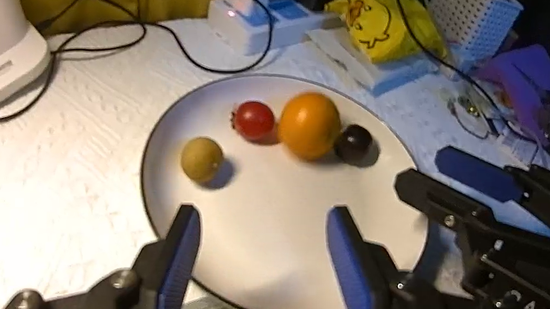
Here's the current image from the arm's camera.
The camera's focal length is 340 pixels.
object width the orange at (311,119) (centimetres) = 3.8
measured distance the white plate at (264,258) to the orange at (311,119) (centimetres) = 8.7
